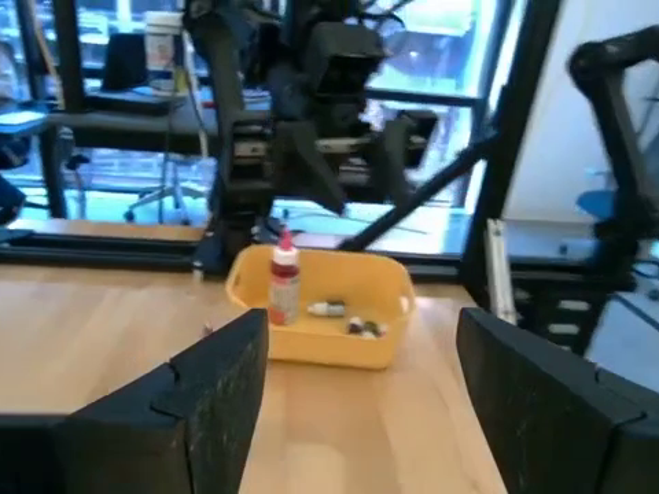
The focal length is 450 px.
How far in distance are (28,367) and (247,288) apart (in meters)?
0.25

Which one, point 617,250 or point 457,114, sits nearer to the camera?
point 617,250

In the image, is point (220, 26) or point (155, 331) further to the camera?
point (220, 26)

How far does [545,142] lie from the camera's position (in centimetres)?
302.8

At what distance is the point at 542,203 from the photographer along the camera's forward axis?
3218 millimetres

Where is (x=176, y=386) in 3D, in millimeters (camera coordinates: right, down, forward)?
(-23, 21, 66)

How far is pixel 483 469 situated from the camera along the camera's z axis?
0.39 m

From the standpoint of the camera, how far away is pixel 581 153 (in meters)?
3.07

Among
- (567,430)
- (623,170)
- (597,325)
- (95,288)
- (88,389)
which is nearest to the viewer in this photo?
(567,430)

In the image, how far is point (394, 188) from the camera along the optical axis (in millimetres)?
369

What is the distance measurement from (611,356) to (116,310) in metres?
2.13

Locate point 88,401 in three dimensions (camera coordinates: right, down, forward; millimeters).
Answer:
(-225, 144, 402)

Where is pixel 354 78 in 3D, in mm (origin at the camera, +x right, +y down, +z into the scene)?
(20, -133, 355)

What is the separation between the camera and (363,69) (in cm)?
34.9

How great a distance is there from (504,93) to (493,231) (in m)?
0.19

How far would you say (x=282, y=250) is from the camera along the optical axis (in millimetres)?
514

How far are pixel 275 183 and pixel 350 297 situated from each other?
256mm

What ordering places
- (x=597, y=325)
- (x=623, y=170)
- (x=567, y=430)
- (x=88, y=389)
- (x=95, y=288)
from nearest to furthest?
(x=567, y=430), (x=88, y=389), (x=95, y=288), (x=623, y=170), (x=597, y=325)

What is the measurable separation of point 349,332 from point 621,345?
2.07 m

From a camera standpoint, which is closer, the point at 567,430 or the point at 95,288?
the point at 567,430

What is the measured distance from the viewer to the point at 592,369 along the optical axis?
7.3cm

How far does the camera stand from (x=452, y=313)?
62.2 centimetres

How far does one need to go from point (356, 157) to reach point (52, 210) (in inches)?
83.98
